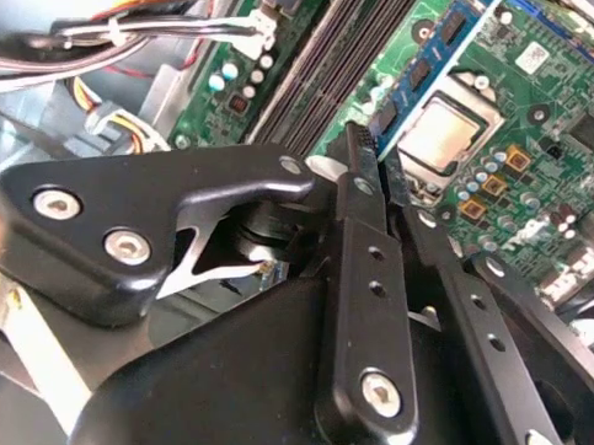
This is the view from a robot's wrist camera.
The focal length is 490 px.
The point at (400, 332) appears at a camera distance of 79 mm.
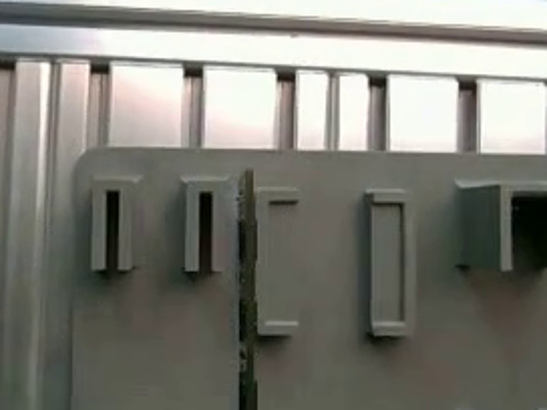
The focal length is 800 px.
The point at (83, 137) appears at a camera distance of 326 mm.
